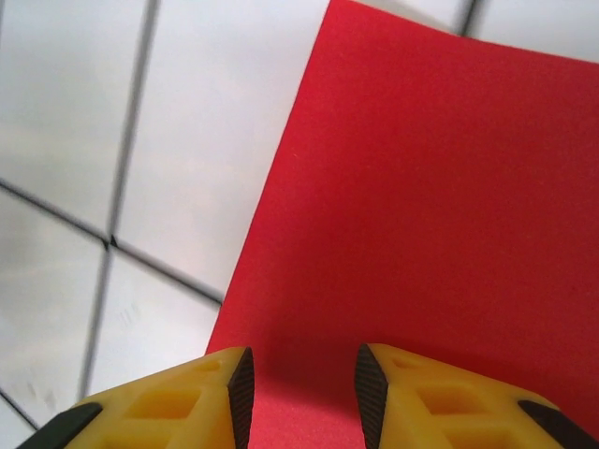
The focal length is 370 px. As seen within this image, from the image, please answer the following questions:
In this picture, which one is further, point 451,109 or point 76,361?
point 76,361

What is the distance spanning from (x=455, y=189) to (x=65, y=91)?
150 mm

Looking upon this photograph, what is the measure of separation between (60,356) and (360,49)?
167 mm

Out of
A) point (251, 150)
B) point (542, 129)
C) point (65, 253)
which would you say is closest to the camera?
point (542, 129)

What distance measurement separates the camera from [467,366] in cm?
8.1

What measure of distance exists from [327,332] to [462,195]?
4.7 centimetres

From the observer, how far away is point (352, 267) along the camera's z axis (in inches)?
3.58

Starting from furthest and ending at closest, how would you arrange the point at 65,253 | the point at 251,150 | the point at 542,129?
the point at 65,253 → the point at 251,150 → the point at 542,129

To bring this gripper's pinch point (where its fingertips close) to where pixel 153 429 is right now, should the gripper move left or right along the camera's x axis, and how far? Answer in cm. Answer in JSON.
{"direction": "left", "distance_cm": 2.5}

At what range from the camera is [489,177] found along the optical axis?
0.250ft

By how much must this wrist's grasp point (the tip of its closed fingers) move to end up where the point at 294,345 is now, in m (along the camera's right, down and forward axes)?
(-0.003, -0.003, 0.007)

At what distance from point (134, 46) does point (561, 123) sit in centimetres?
12.9

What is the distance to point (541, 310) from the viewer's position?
7.4 centimetres

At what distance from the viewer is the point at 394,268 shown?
86mm

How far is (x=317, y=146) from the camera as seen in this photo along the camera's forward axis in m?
0.093

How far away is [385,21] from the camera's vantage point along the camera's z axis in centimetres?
8.4

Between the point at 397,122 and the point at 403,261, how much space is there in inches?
1.26

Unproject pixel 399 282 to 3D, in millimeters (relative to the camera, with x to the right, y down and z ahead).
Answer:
(23, 13, 86)

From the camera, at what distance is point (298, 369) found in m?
0.100

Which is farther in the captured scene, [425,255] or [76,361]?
[76,361]

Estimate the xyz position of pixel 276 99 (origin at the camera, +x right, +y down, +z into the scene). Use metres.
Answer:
(-0.006, -0.036, 0.102)

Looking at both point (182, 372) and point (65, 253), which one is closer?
point (182, 372)

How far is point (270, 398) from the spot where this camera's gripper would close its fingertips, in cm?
2.1

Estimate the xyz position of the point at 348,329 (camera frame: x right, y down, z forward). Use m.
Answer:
(0.012, 0.025, 0.092)

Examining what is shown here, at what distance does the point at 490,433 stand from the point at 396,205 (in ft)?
0.155

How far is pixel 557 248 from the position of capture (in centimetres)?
7.2

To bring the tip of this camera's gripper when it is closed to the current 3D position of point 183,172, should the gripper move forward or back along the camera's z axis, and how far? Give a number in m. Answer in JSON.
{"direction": "forward", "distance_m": 0.026}
